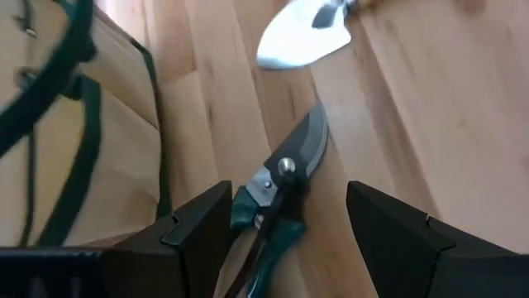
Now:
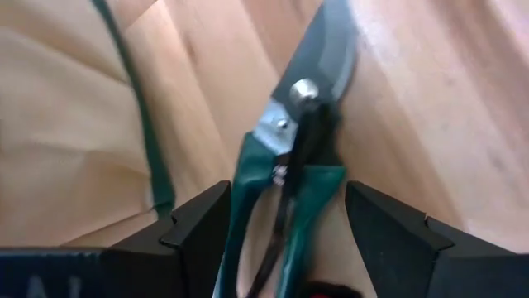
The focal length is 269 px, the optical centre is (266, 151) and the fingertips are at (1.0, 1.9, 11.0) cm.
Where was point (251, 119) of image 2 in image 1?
[246, 176]
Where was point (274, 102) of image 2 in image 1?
[265, 168]
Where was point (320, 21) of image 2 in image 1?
[305, 123]
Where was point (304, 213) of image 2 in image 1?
[272, 250]
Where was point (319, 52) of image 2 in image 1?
[301, 143]
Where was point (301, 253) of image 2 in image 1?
[261, 285]
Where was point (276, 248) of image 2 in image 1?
[243, 279]
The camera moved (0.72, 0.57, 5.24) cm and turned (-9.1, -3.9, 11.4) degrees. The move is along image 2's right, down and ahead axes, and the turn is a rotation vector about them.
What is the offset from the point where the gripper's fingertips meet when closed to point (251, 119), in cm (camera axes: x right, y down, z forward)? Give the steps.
Match in image 1: (246, 176)
Lens distortion: small
Corrected for the turn = (246, 176) rotated by (9.1, 3.9, -11.4) degrees = (265, 135)
Parallax in y = 135 - 119 = 16 px
Pixels from centre = 135 - 151 = -16 px
Depth = (focal length × move down - pixels from centre × move ahead) / parallax = (269 × 0.57 - (-16) × 5.24) / 16 = (153.33 - (-83.84)) / 16 = 237.17 / 16 = 14.8 cm
Right of the camera = (x - centre x) × depth / focal length = (251 - 266) × 14.8 / 269 = -0.8 cm
Down from the camera = (y - centre y) × depth / focal length = (119 - 151) × 14.8 / 269 = -1.8 cm
Offset = (right, down, depth) - fingertips = (-0.8, -1.8, 14.8) - (1.0, 1.9, 11.0) = (-1.8, -3.7, 3.8) cm
If I closed now, would that point be between the fingertips? no
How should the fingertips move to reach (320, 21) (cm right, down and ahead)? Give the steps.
Match in image 1: (305, 123)
Lens distortion: small
Corrected for the turn = (305, 123) rotated by (9.1, 3.9, -11.4) degrees = (314, 69)
Parallax in y = 69 - 21 = 48 px
Pixels from centre = 69 - 151 = -82 px
Depth = (focal length × move down - pixels from centre × move ahead) / parallax = (269 × 0.57 - (-82) × 5.24) / 48 = (153.33 - (-429.68)) / 48 = 583.01 / 48 = 12.1 cm
Right of the camera = (x - centre x) × depth / focal length = (320 - 266) × 12.1 / 269 = 2.4 cm
Down from the camera = (y - centre y) × depth / focal length = (21 - 151) × 12.1 / 269 = -5.8 cm
Offset = (right, down, depth) - fingertips = (2.4, -5.8, 12.1) - (1.0, 1.9, 11.0) = (1.4, -7.7, 1.1) cm
If I closed now, would that point be between the fingertips? no
